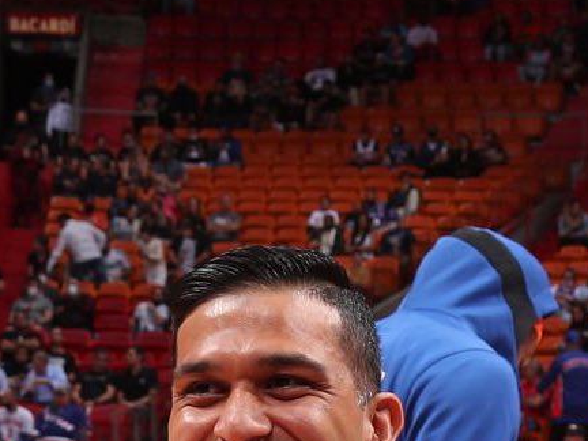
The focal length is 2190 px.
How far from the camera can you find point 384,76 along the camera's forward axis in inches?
1117

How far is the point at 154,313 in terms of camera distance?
70.0 ft

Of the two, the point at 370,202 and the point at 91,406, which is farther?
the point at 370,202

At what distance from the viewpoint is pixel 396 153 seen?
2620 centimetres

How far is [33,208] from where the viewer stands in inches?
1002

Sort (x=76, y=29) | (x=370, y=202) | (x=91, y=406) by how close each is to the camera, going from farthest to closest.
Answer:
(x=76, y=29), (x=370, y=202), (x=91, y=406)

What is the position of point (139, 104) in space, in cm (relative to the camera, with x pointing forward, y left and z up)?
(2781, 196, 148)

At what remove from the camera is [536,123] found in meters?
27.1

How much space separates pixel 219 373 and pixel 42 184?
22686 mm

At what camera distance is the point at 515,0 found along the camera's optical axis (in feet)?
98.5

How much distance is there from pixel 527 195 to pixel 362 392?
2273 centimetres

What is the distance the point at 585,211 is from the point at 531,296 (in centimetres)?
2098

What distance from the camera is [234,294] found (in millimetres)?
3086

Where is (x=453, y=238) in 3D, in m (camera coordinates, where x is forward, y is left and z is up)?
(4.63, -0.34, -0.04)

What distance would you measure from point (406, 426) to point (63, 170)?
68.6ft

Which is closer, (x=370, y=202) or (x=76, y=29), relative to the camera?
(x=370, y=202)

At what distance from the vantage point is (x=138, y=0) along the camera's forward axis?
99.1 feet

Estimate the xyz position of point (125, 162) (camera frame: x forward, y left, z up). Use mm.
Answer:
(25351, 1943, 669)

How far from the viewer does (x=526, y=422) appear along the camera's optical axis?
18.8m

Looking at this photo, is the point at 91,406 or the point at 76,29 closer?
the point at 91,406

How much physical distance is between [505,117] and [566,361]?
1007 cm

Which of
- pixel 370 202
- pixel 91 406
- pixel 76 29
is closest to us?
pixel 91 406

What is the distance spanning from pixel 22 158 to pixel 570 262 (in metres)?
6.74
